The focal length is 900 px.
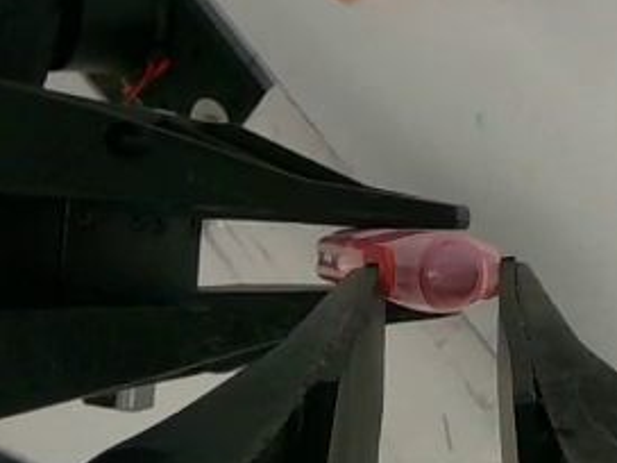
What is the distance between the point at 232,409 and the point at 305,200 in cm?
11.7

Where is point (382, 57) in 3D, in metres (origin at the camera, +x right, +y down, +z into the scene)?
(0.036, -0.086, 0.441)

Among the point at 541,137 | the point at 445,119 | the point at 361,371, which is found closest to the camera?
the point at 361,371

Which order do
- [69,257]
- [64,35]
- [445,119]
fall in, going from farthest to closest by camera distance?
[64,35], [445,119], [69,257]

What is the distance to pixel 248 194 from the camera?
20.2 cm

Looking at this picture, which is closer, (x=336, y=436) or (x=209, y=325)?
(x=336, y=436)

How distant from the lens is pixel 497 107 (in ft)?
1.32

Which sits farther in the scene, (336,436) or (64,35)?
(64,35)

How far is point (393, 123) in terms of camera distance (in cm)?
44.3

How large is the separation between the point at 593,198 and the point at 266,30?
20.5 cm

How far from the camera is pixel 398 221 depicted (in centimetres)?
21.2

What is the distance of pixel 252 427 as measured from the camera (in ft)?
0.28

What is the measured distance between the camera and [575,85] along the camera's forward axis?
0.38m

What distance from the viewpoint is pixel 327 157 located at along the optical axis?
473 mm

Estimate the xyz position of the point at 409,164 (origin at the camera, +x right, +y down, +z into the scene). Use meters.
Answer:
(0.050, -0.033, 0.440)

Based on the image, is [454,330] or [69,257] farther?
[454,330]

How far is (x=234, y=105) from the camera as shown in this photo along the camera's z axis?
505 millimetres

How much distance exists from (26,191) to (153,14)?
355mm

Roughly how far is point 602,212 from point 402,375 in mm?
142

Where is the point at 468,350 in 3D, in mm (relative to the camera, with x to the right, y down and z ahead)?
(78, 58, 434)

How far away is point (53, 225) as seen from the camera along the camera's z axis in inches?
7.67

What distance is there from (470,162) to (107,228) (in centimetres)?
24.8

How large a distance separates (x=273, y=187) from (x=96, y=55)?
0.34 metres
